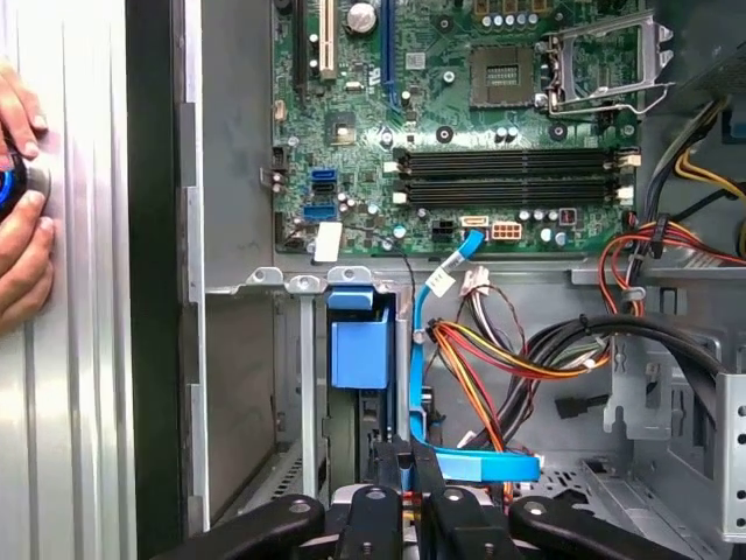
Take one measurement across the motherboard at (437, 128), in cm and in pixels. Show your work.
Actual span ≈ 24.5 cm
Edges: (273, 128), (637, 128)
Span in the image = 637 - 273 = 364 px
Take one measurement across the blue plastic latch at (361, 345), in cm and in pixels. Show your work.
Actual span ≈ 2.7 cm
Edges: (361, 321), (361, 389)
Span in the image = 389 - 321 = 68 px
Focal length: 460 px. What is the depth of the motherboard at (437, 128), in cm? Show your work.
Depth = focal length × actual span / span in the image = 460 × 24.5 / 364 = 31.0 cm
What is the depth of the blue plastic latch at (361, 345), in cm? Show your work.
Depth = focal length × actual span / span in the image = 460 × 2.7 / 68 = 18.3 cm
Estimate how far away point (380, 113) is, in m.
0.318
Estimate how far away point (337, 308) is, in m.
0.179
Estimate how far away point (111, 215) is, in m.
0.364
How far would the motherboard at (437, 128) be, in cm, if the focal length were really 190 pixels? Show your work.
Depth = focal length × actual span / span in the image = 190 × 24.5 / 364 = 12.8 cm
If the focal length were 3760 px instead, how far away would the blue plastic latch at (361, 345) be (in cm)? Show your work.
Depth = focal length × actual span / span in the image = 3760 × 2.7 / 68 = 149.3 cm
